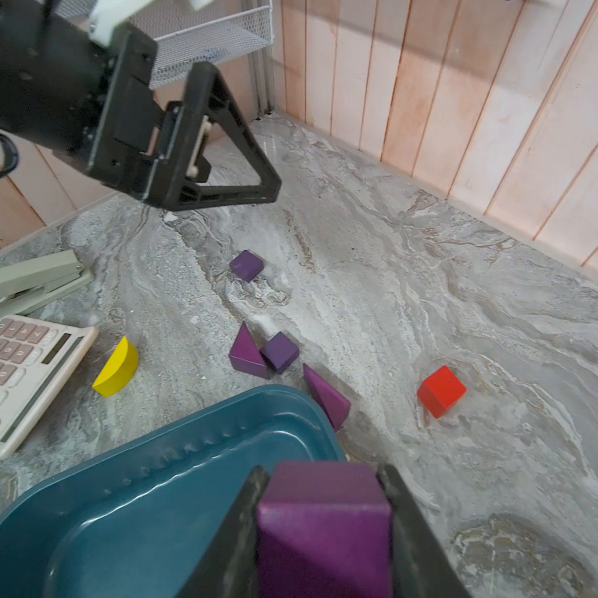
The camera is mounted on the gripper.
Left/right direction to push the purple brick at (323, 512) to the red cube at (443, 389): right.
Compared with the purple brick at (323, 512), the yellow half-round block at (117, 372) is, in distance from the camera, farther.
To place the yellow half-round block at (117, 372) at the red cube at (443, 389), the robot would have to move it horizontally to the right in the image.
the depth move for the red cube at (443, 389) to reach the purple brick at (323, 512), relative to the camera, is closer
